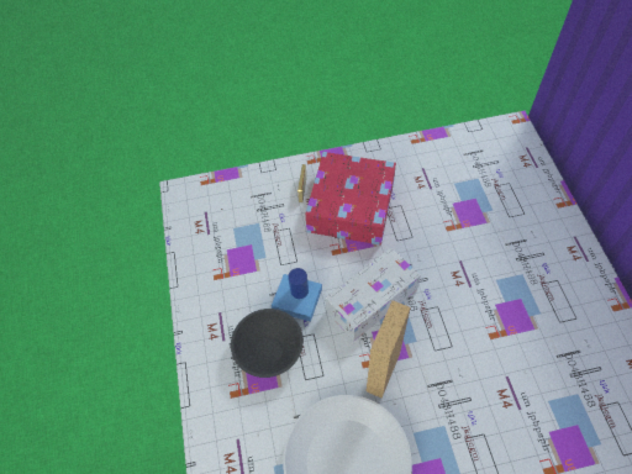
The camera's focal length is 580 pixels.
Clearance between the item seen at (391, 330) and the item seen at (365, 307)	1.5 inches
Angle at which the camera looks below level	58 degrees
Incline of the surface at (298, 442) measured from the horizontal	32 degrees
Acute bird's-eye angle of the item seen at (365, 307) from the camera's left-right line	39 degrees
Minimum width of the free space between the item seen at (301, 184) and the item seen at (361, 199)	0.8 inches
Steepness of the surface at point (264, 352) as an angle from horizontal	0 degrees
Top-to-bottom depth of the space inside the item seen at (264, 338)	1.3 inches
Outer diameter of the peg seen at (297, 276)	1.1 inches
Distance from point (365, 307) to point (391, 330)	5.7 inches
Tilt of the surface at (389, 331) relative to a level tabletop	0 degrees
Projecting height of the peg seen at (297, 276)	1.8 inches
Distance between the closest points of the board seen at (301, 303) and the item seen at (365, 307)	0.7 inches
